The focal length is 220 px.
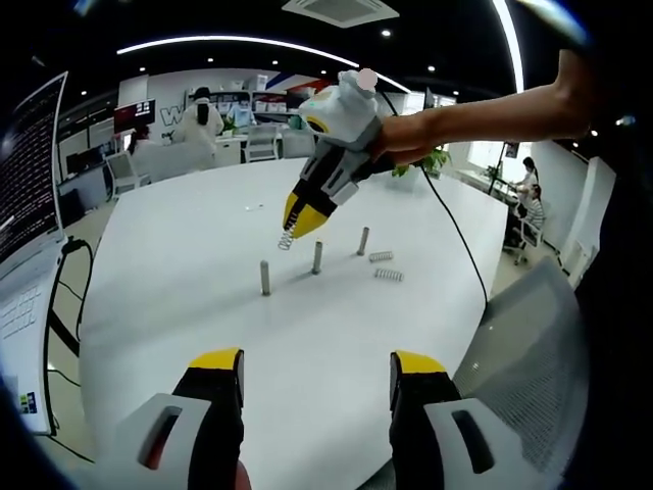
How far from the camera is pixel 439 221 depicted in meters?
0.646

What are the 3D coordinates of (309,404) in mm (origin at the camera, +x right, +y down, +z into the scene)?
(-12, 158, 188)

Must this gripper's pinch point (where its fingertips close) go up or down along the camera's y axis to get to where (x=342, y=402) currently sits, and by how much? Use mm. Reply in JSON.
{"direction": "down", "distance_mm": 100}

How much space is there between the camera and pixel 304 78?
15.593 feet

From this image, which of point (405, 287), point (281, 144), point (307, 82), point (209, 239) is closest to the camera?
point (405, 287)

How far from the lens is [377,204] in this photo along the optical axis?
68.6 centimetres

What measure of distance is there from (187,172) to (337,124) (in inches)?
48.07

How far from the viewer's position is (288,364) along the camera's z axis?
0.226 metres

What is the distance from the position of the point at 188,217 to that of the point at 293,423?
0.534 meters

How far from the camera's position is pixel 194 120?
1.746 meters

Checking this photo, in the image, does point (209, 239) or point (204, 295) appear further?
point (209, 239)

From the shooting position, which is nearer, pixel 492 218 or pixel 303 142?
pixel 492 218

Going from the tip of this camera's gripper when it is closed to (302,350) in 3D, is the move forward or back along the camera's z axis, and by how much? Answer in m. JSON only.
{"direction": "forward", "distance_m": 0.129}

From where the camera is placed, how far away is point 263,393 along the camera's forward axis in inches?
7.57

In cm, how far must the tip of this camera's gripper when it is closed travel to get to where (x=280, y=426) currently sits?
13.0

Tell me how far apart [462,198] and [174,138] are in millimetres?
2744

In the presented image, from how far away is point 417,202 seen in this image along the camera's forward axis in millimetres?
774

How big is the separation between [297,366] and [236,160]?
3003 mm

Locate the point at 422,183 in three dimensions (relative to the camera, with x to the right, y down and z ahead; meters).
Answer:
(0.597, -0.421, 1.120)

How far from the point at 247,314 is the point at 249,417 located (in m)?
0.143

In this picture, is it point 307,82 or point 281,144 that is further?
point 307,82

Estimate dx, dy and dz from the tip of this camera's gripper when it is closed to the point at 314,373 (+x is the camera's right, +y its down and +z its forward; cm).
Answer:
(-1.1, 7.6, 10.5)

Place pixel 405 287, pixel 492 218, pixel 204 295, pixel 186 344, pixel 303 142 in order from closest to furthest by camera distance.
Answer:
pixel 186 344
pixel 204 295
pixel 405 287
pixel 492 218
pixel 303 142

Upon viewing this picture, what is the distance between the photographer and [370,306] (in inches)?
12.43

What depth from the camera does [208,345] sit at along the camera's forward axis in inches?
8.98

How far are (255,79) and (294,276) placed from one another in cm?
637.9

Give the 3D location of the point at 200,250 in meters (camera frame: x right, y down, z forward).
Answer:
(-0.241, -0.009, 0.385)
